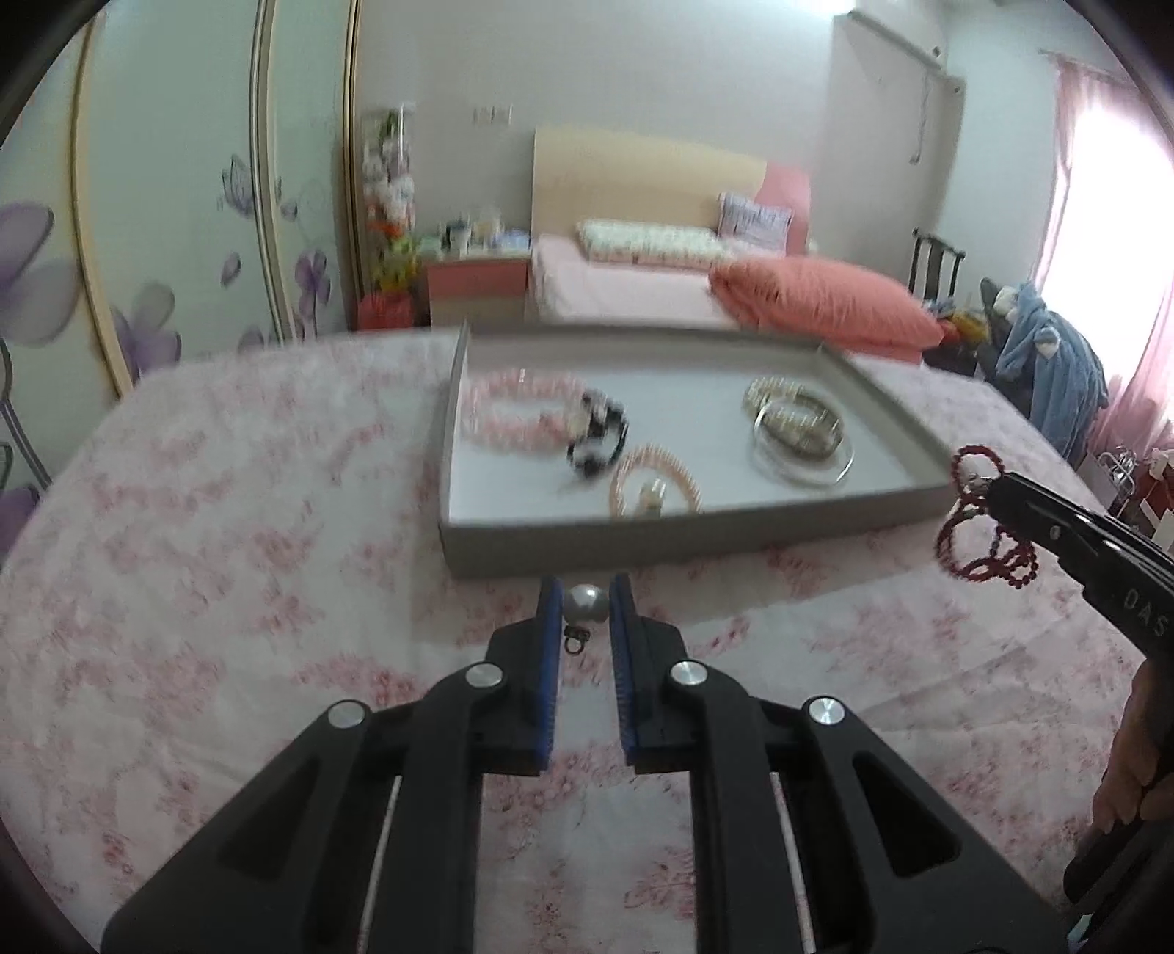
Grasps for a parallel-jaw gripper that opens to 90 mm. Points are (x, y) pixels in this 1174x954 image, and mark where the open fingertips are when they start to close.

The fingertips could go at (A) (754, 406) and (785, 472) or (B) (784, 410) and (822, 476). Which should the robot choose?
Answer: B

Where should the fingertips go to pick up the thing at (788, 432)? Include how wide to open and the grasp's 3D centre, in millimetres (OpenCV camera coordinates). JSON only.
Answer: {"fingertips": [[743, 425], [846, 437]], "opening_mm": 88, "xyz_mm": [152, -34, 295]}

